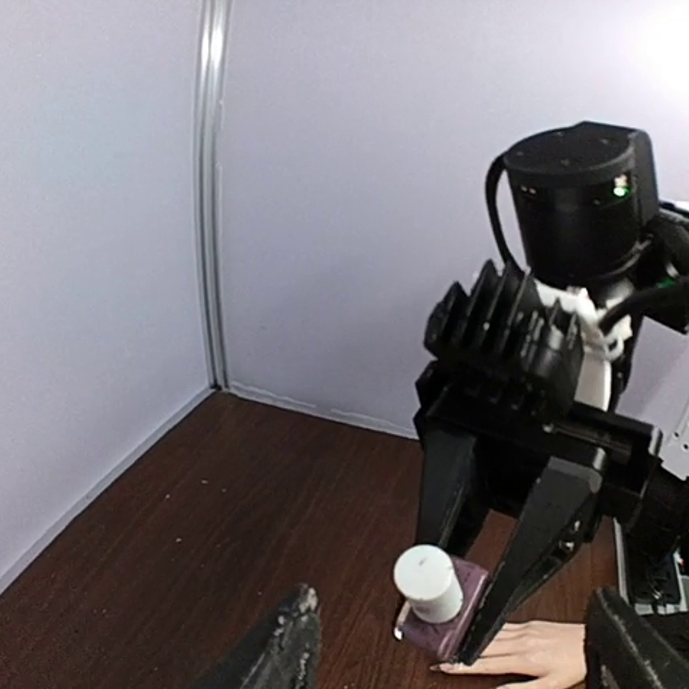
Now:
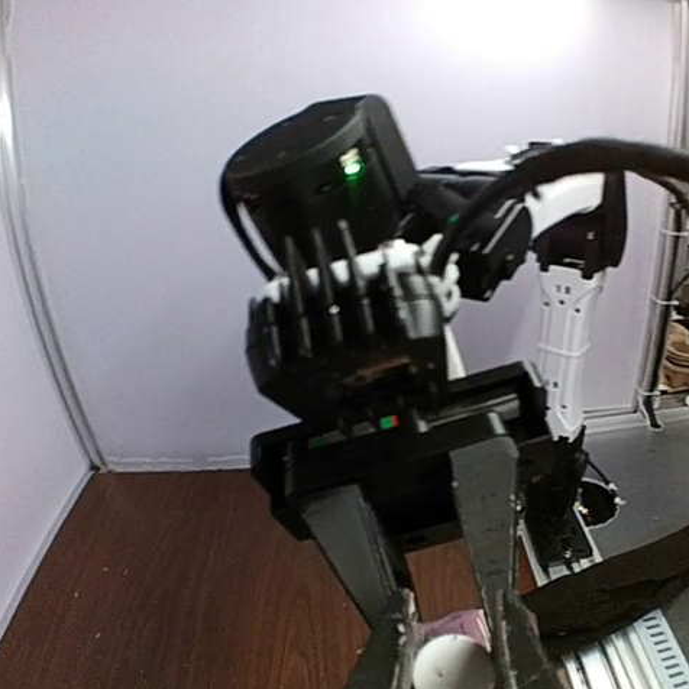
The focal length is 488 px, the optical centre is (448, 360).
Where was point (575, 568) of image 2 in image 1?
[660, 610]
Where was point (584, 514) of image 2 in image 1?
[679, 563]
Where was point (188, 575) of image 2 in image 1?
[286, 511]
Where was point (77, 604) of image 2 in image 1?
[166, 505]
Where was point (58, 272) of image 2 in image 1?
[235, 196]
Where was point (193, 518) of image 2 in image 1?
[305, 460]
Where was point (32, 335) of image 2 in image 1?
[194, 247]
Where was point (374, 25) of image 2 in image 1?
[596, 40]
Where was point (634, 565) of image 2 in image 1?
out of view
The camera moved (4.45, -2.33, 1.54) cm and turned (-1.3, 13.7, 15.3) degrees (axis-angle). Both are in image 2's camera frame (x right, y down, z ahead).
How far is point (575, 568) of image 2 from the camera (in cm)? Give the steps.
Match in image 1: (660, 610)
Lens distortion: too large to triangulate
Depth ≈ 54.8 cm
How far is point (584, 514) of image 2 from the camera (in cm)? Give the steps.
Match in image 1: (679, 563)
Lens distortion: too large to triangulate
Depth ≈ 62.6 cm
